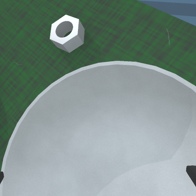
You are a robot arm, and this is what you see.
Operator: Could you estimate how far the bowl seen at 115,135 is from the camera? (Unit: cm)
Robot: Approx. 16.4 centimetres.
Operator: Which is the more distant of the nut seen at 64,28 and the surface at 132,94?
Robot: The nut seen at 64,28.
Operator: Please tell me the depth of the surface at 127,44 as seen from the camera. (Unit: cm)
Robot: Approx. 19.2 centimetres.
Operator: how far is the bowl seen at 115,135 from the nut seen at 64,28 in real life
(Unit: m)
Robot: Approx. 0.131 metres.
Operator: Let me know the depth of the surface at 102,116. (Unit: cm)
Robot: Approx. 17.0 centimetres.
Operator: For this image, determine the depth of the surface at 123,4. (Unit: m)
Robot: Approx. 0.208 metres.
